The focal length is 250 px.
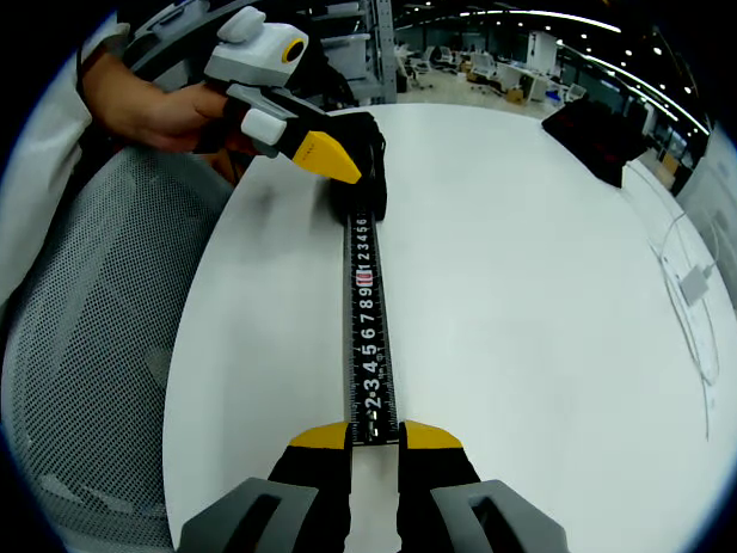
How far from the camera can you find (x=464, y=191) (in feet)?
0.79

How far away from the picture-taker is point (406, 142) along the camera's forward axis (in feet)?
1.04

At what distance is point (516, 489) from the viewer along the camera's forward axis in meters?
0.09

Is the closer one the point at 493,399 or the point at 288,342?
the point at 493,399

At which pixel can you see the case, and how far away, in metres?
(367, 171), 0.188 metres

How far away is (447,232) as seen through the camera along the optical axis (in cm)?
20.7

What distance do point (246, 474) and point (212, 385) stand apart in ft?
0.22

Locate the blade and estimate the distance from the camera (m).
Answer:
(369, 339), 0.132 m

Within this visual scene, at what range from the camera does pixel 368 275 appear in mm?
153

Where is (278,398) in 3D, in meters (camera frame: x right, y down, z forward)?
(-0.057, 0.075, 0.138)

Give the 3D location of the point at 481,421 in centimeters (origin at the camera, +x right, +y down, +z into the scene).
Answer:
(6.7, 8.4, 12.0)

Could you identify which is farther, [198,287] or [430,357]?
[198,287]

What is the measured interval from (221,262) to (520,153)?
41.5cm

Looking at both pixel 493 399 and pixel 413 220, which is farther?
pixel 413 220

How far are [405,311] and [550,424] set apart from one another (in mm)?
128

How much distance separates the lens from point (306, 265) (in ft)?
0.65

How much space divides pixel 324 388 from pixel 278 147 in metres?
0.17

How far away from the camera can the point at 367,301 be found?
5.66 inches

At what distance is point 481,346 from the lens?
0.482ft
